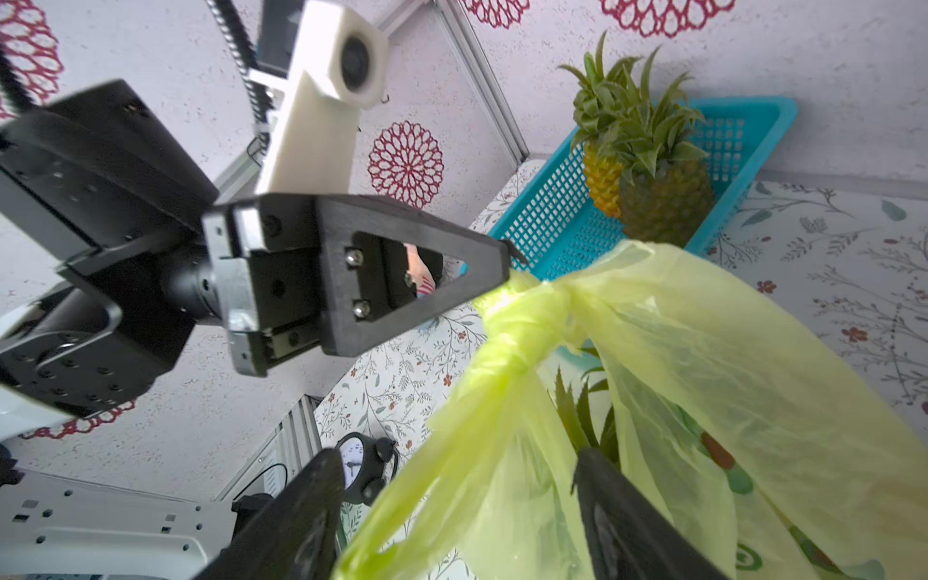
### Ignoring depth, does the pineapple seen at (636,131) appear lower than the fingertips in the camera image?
No.

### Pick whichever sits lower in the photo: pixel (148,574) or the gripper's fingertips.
Pixel (148,574).

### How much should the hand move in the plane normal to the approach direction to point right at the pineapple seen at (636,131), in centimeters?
Right by 17.4 cm and up by 7.0 cm.

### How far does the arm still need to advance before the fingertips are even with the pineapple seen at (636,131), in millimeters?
294 mm.

